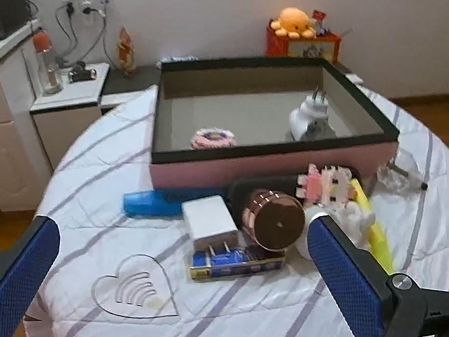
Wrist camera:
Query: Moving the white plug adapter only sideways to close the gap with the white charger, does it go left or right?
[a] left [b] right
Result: [a]
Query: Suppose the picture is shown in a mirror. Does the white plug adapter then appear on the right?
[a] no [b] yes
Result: [a]
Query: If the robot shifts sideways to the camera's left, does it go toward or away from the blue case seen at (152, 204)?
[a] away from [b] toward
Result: [b]
